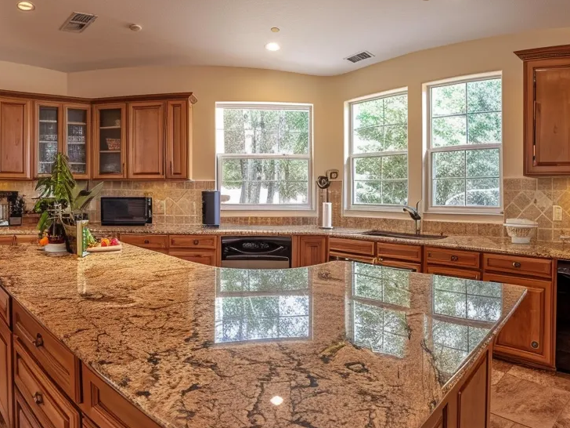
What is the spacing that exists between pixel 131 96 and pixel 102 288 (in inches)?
141

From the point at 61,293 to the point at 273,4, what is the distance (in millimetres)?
2718

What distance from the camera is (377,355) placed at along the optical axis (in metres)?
1.19

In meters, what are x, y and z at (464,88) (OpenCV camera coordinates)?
(1.38, -0.99, 4.73)

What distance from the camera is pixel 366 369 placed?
109 cm

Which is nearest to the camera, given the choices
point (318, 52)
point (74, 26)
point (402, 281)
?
point (402, 281)

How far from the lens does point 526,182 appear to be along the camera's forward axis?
437 cm

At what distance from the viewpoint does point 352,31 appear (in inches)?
170

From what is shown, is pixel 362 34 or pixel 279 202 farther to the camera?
pixel 279 202

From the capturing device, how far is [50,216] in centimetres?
271

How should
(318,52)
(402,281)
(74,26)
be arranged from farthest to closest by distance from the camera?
(318,52) > (74,26) > (402,281)

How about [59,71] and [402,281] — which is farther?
[59,71]

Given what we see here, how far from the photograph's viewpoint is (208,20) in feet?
13.2

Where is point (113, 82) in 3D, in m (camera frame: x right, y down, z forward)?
(-1.71, -1.28, 5.16)

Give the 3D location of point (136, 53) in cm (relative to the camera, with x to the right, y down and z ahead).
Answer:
(-135, -143, 475)

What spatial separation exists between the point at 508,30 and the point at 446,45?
1.56ft

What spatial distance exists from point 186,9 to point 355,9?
1.15m

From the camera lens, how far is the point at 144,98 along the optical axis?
4920 mm

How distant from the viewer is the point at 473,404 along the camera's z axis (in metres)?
1.75

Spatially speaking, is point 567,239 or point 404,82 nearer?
point 567,239

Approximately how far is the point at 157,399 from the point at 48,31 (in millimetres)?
4004

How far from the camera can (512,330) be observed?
3695 millimetres

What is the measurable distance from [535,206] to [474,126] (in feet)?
2.64
